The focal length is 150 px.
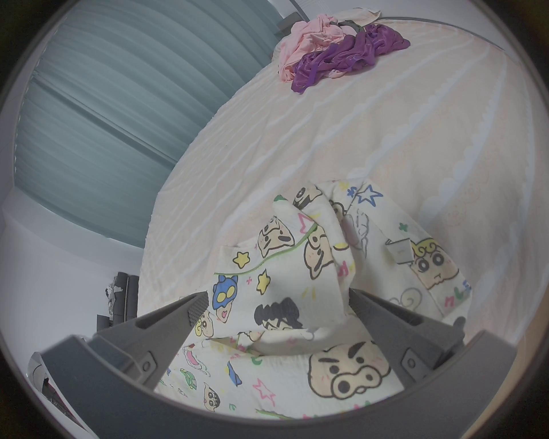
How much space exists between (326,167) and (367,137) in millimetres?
62

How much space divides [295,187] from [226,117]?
0.65 metres

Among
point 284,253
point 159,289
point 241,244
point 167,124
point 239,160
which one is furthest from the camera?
point 167,124

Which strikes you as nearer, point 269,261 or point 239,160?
point 269,261

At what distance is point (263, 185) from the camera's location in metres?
0.21

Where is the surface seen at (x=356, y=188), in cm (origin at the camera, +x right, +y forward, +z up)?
(8.1, 13.2, 3.1)

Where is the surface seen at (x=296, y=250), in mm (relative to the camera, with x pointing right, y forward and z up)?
(18, 116, -24)

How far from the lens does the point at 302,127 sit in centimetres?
21.7

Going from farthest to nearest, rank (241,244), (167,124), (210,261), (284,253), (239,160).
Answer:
(167,124) → (239,160) → (210,261) → (241,244) → (284,253)

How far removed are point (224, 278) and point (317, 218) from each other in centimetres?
13.2

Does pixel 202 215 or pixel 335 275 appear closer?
pixel 335 275

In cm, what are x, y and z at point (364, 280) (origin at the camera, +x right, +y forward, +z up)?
(7.2, 10.3, -4.9)

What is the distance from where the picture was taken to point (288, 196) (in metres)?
0.18

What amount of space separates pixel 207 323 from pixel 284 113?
0.39 meters

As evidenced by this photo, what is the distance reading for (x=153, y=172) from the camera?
124.9cm

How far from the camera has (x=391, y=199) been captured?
0.11 m

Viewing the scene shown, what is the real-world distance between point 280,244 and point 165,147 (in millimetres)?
1639

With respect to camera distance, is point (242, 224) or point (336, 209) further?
point (242, 224)

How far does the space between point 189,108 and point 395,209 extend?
158.0 centimetres

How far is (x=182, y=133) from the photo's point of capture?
113.4 centimetres

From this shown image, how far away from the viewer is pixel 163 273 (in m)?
0.37

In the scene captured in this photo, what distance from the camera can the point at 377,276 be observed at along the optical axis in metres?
0.10

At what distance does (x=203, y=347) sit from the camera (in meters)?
0.14
